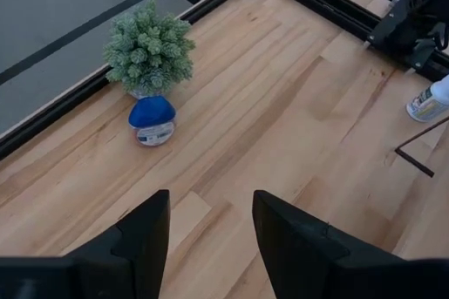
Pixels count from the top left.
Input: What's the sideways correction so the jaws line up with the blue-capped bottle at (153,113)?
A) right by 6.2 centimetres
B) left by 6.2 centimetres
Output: B)
